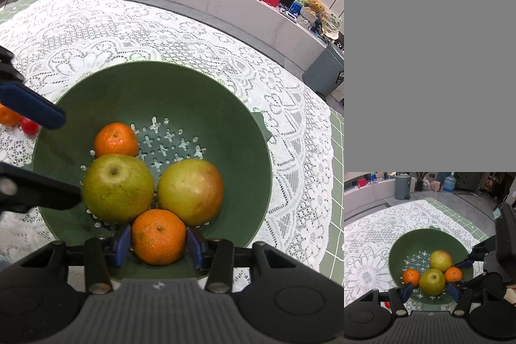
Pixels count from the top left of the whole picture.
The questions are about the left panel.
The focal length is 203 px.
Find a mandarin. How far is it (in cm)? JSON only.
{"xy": [117, 139], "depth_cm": 19.2}
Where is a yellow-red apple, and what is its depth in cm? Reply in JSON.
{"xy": [190, 190], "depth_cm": 16.6}
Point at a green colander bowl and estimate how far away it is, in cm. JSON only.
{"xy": [189, 89], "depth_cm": 19.9}
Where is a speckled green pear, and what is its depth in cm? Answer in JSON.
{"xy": [118, 187], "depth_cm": 14.9}
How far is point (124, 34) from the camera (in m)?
0.309
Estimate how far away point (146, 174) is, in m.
0.166
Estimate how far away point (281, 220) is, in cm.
23.4
